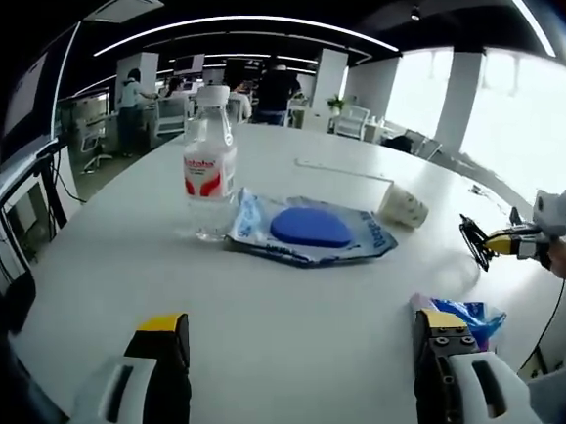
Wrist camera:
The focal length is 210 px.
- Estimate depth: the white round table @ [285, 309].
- Approximately 7.0 inches.
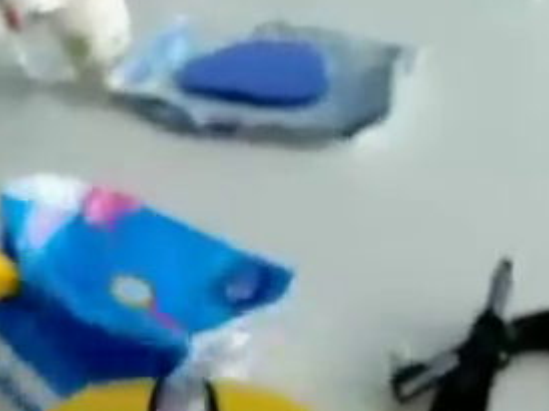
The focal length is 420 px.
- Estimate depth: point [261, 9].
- Approximately 15.6 inches.
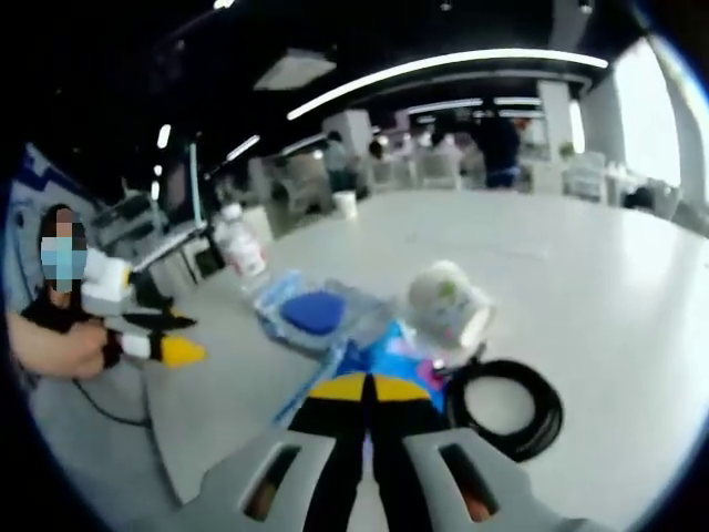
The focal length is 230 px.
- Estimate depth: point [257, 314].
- Approximately 14.2 inches.
